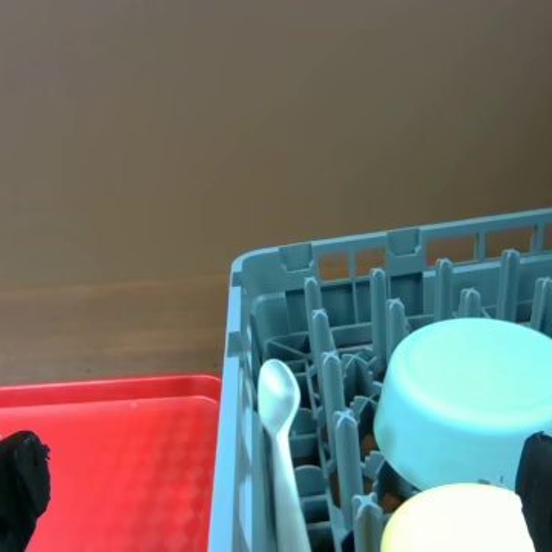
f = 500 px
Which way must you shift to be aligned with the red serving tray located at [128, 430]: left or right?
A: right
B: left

B

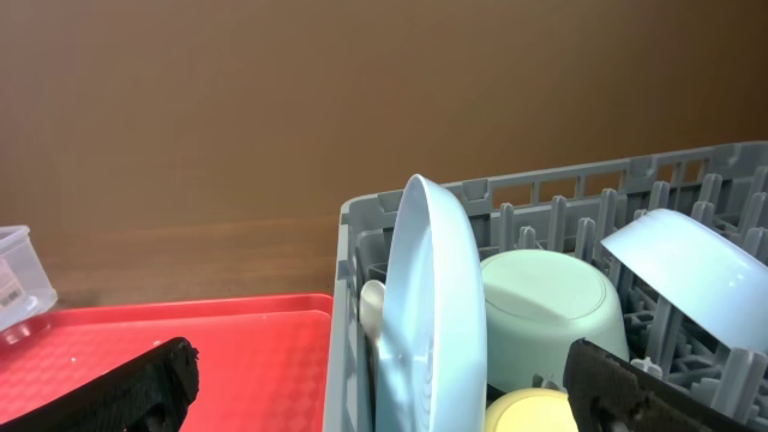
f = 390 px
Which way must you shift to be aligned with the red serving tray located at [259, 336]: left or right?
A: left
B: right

A

